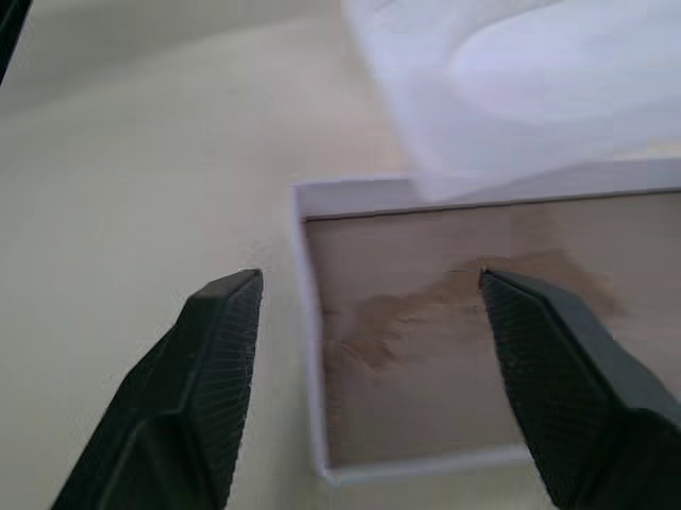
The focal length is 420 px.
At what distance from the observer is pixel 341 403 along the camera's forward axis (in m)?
0.123

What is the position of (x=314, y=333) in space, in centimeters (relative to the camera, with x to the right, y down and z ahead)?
(-0.7, 2.6, 13.7)

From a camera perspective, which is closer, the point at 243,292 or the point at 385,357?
the point at 243,292

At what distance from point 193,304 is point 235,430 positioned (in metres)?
0.024

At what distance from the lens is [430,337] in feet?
0.458

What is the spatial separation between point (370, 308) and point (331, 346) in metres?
0.020

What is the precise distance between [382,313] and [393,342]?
1.1 centimetres

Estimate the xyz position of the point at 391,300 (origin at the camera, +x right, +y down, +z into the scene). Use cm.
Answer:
(1.9, 1.6, 14.7)

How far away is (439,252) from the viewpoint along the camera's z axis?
160mm

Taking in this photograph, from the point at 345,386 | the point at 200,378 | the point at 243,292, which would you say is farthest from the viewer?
the point at 345,386

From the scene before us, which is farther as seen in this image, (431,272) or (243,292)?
(431,272)

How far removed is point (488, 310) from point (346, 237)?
0.073 metres

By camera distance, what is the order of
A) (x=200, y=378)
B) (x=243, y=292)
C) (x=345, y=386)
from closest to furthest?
1. (x=200, y=378)
2. (x=243, y=292)
3. (x=345, y=386)

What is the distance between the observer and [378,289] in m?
0.149

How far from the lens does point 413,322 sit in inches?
5.62

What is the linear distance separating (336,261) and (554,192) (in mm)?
98

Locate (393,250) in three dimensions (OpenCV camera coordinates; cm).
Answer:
(2.2, -0.2, 15.9)

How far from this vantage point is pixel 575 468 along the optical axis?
0.063m

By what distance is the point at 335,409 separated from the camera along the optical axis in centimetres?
12.2

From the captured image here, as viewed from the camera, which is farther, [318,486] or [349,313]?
[349,313]

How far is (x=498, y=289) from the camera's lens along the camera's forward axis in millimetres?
91

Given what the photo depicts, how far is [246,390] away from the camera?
8.2 cm

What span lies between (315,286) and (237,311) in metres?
0.069
